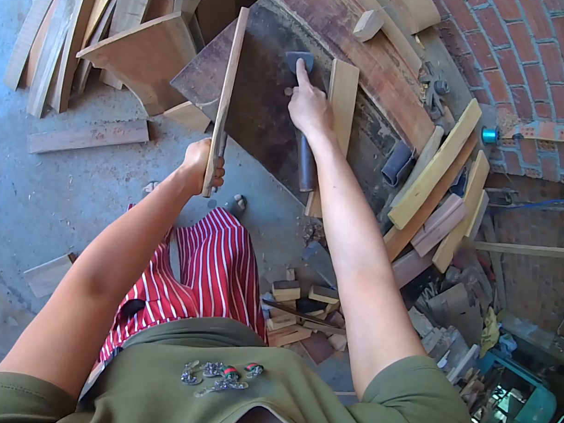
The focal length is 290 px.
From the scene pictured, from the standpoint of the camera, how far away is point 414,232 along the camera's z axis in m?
0.675

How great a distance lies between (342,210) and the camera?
1.191 ft

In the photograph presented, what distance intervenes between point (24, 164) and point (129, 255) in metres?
1.089

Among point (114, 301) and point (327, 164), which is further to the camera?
point (327, 164)

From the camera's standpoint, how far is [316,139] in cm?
41.2

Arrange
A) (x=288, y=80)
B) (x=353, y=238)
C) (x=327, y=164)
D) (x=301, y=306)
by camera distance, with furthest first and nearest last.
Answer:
(x=301, y=306) > (x=288, y=80) > (x=327, y=164) > (x=353, y=238)

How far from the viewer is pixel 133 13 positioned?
1.977 ft

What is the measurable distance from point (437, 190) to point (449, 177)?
6.1 cm

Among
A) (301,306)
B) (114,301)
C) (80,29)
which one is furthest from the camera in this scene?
(301,306)

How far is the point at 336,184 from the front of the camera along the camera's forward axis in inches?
15.08

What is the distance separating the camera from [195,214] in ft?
4.019

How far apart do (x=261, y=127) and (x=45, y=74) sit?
94.7 centimetres

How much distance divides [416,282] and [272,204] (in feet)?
2.618

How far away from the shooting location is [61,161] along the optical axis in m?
0.902

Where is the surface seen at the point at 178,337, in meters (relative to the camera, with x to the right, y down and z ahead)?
(-0.130, 0.172, 0.335)

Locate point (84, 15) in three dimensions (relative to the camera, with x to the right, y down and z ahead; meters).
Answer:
(-0.598, -0.627, 0.578)

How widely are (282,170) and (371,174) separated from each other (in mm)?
223

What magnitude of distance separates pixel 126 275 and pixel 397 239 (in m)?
0.596

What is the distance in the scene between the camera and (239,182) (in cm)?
123.3

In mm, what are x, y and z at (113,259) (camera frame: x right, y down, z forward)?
(-174, 54, 258)

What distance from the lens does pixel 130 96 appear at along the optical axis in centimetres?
97.9

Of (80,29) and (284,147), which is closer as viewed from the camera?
(284,147)

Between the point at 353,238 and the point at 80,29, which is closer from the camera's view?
the point at 353,238
